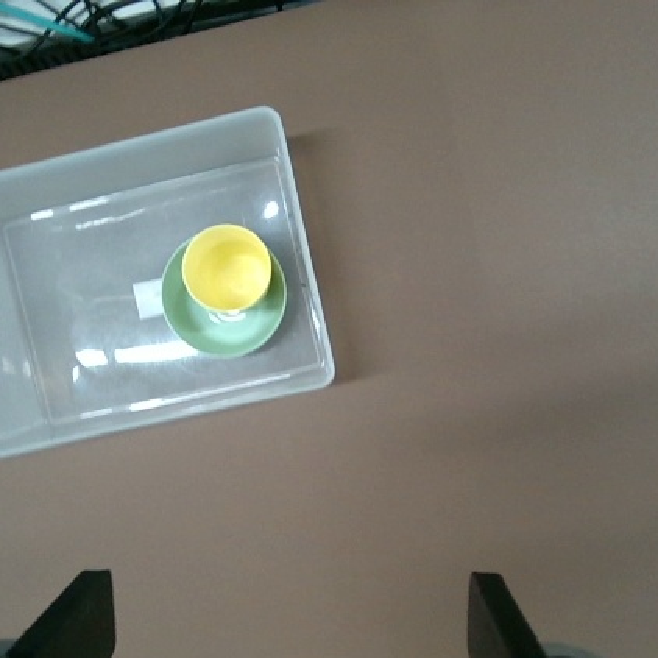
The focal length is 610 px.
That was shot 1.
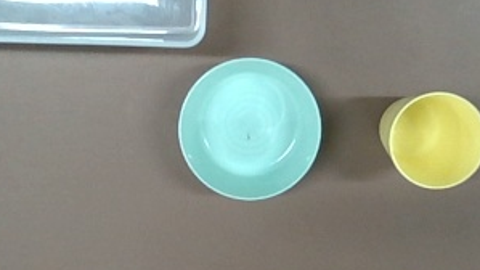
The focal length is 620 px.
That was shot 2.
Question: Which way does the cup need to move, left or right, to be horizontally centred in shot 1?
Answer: Right.

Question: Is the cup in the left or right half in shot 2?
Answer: Right.

